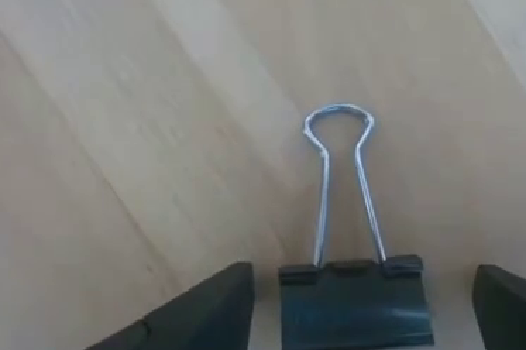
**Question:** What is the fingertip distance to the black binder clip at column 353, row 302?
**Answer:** About 0.008 metres from the black binder clip at column 353, row 302.

